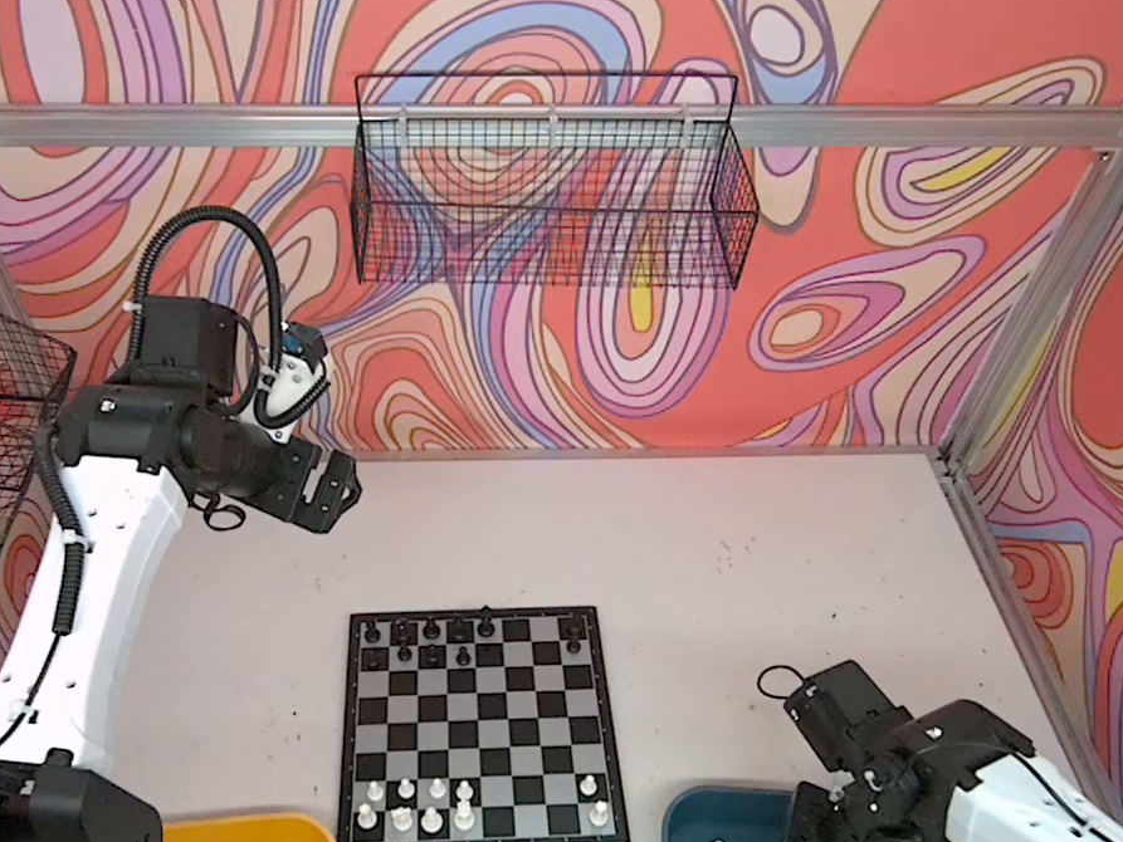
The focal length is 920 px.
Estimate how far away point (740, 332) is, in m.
1.15
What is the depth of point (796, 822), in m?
0.74
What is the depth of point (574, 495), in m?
1.27
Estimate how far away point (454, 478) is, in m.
1.27
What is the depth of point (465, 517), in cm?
126.6
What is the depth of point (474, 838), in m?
0.88
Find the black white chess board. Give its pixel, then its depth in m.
(469, 733), 0.956 m
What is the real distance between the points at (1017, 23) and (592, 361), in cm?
54.2
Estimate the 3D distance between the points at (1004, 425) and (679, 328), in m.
0.45
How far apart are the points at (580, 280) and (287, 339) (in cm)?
50.3
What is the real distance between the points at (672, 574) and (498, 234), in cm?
44.9
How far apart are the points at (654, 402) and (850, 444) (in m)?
0.29
